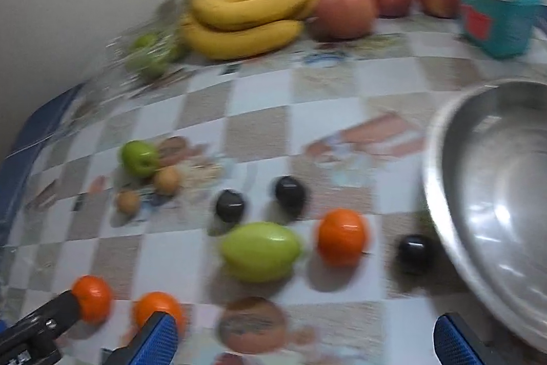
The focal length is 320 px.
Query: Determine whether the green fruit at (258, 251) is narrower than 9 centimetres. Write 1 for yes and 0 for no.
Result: 1
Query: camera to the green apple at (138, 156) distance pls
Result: Roughly 26.5 centimetres
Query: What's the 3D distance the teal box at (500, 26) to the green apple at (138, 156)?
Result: Roughly 38.9 centimetres
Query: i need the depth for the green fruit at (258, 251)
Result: Roughly 18.8 centimetres
